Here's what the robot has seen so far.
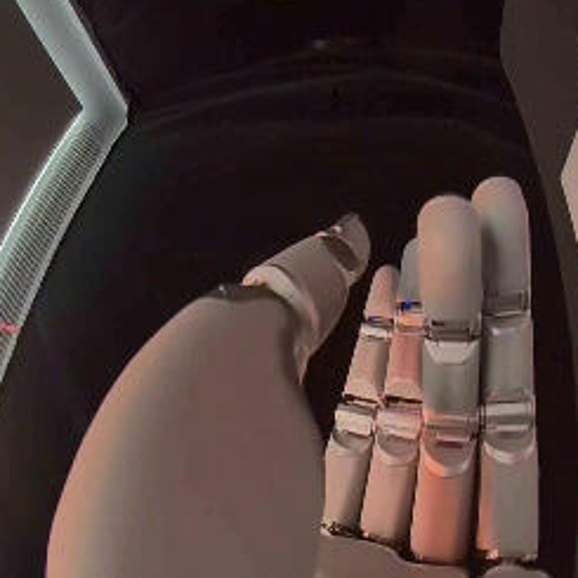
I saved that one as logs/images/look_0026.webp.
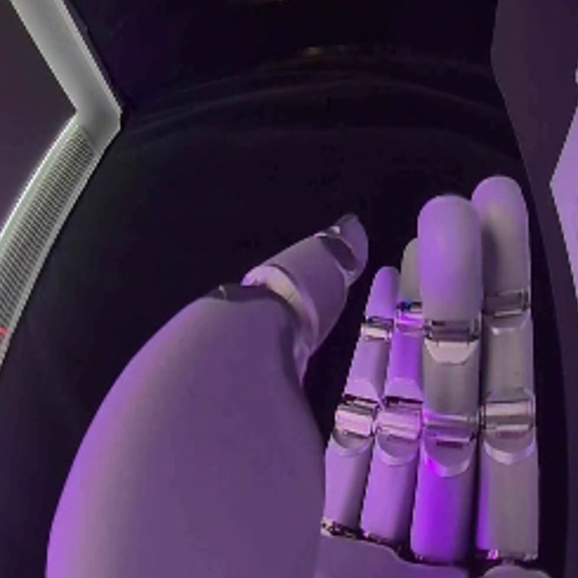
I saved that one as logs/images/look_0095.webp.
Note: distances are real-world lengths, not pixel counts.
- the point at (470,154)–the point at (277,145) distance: 0.474 m.
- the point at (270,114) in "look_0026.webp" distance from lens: 0.894 m.
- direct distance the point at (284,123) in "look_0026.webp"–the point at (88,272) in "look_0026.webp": 0.716 m.
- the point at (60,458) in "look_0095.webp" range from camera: 0.663 m.
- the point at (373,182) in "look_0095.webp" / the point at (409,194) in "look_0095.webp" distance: 0.081 m.
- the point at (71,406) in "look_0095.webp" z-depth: 0.714 m.
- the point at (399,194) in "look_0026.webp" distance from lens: 0.619 m.
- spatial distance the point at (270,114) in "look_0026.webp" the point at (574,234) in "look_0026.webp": 0.807 m.
